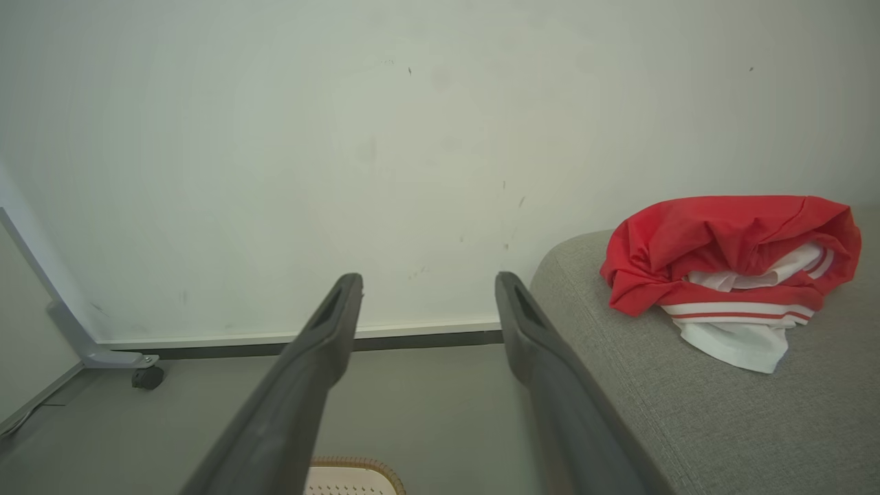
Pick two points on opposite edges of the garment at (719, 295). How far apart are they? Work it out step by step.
Actual span ≈ 13.3 cm
Endpoints: (703, 350), (750, 196)
Apparent span = √((750 − 703)² + (350 − 196)²) = 161 px
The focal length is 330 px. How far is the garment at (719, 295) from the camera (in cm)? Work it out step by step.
Distance = focal length × actual span / apparent span = 330 × 13.3 / 161 = 27.3 cm
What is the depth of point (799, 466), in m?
0.190
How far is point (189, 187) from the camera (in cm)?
65.2
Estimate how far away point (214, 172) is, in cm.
63.6
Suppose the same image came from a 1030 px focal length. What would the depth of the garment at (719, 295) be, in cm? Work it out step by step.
Distance = focal length × actual span / apparent span = 1030 × 13.3 / 161 = 85.1 cm
